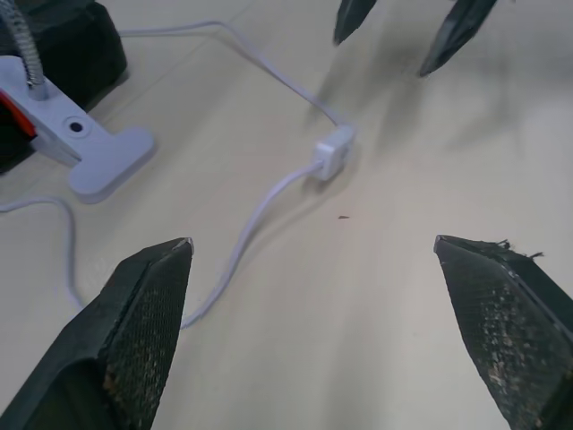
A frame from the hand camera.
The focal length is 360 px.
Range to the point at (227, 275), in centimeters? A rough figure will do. 21 cm
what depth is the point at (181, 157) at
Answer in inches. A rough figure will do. 11 in
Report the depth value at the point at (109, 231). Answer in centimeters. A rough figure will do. 23 cm
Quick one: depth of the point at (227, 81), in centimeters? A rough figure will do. 33 cm
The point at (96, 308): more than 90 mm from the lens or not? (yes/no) No
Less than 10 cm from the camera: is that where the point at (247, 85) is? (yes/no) No
